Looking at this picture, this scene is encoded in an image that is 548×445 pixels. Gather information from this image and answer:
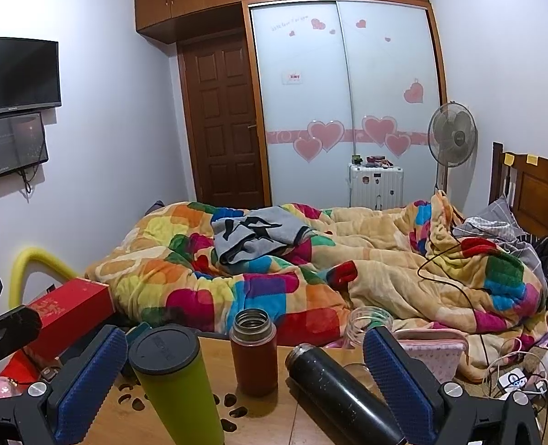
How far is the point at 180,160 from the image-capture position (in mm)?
2956

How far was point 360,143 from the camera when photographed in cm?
214.9

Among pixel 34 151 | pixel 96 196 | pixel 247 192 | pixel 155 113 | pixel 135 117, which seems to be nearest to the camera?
pixel 34 151

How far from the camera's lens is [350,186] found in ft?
6.155

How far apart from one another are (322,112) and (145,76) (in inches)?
64.59

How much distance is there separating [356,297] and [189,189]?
2783 mm

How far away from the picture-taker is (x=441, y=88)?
72.22 inches

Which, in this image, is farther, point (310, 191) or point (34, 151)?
point (310, 191)

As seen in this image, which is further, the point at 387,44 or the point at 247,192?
the point at 247,192

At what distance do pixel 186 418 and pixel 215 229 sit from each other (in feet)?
2.905

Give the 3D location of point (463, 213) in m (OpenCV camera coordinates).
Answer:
(1.456, -0.107, 1.810)

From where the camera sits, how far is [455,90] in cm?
169.1

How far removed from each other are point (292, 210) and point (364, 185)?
0.778 meters

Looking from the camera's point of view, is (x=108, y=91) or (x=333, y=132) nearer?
(x=108, y=91)

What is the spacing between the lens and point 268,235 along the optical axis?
957 millimetres

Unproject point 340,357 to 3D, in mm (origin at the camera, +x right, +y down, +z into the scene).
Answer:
(115, 218, 418)

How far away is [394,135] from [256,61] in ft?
4.049

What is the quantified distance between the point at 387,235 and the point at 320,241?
29.8 centimetres

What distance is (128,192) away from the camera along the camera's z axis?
201.5cm

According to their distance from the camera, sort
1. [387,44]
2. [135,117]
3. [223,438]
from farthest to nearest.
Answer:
[135,117] > [387,44] > [223,438]

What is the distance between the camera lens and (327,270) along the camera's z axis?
0.803 meters

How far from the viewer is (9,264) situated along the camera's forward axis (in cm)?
91.7

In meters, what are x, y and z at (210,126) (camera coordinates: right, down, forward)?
(-0.662, -1.054, 2.895)
